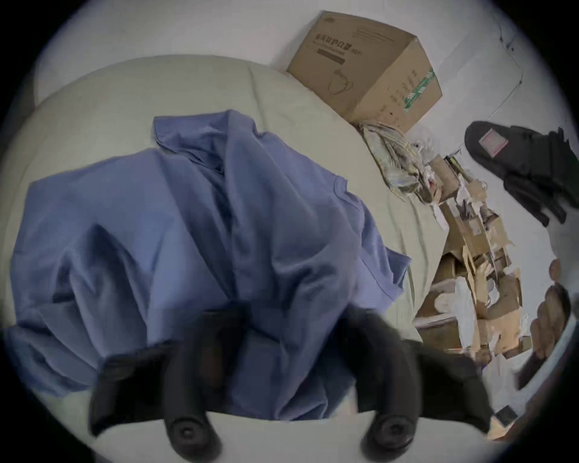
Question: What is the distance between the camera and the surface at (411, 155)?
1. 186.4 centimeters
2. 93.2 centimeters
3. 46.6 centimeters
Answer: 3

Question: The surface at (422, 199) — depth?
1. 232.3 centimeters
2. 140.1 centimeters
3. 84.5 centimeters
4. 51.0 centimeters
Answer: 4

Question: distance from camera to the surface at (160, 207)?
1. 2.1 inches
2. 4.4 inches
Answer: 2

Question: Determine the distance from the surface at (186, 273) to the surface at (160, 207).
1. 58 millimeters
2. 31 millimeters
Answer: 1

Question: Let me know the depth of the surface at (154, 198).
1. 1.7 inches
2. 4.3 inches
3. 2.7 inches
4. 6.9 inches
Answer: 2

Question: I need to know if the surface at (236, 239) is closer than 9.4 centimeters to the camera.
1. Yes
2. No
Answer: 2

